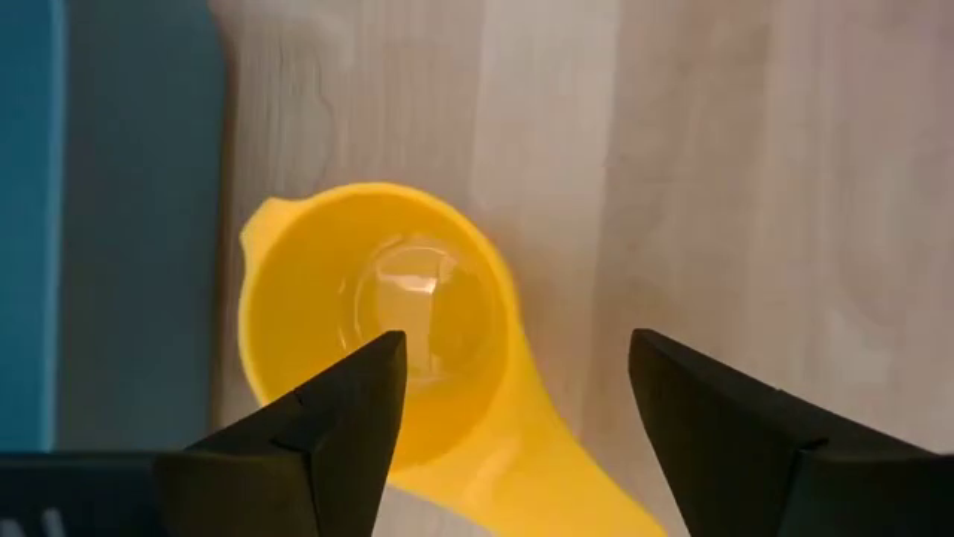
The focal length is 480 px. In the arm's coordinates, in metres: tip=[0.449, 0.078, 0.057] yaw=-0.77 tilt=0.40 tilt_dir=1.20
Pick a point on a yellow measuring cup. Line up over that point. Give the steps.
Yellow measuring cup: pixel (374, 319)
Where the gripper would land: (539, 332)
Offset right in the picture ~ -0.057 m
Offset up in the picture ~ 0.004 m
Picture right, in the arm's axes = (cos(yaw), sin(yaw)) = (cos(-0.77), sin(-0.77)) = (0.718, -0.696)
Picture up, in the arm's axes = (-sin(yaw), cos(yaw)) = (0.696, 0.718)
Move = offset right * picture right + offset up * picture up = -0.057 * (0.718, -0.696) + 0.004 * (0.696, 0.718) = (-0.038, 0.043) m
Target = tip + move = (0.449, 0.078) + (-0.038, 0.043) = (0.411, 0.121) m
Length of the move = sqrt((-0.038)**2 + 0.043**2) = 0.057 m
Lined up to begin with (within 0.02 m)? 0.057 >= 0.02, so no
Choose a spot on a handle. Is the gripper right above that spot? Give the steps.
Handle: pixel (552, 478)
Where the gripper would land: (539, 332)
Offset right in the picture ~ 0.005 m
Offset up in the picture ~ -0.033 m
Picture right, in the arm's axes = (cos(yaw), sin(yaw)) = (cos(-0.77), sin(-0.77)) = (0.718, -0.696)
Picture up, in the arm's axes = (-sin(yaw), cos(yaw)) = (0.696, 0.718)
Move = offset right * picture right + offset up * picture up = 0.005 * (0.718, -0.696) + (-0.033) * (0.696, 0.718) = (-0.019, -0.027) m
Target = tip + move = (0.449, 0.078) + (-0.019, -0.027) = (0.430, 0.051) m
Length of the move = sqrt((-0.019)**2 + (-0.027)**2) = 0.033 m
Lined up (within 0.02 m)? 0.033 >= 0.02, so no
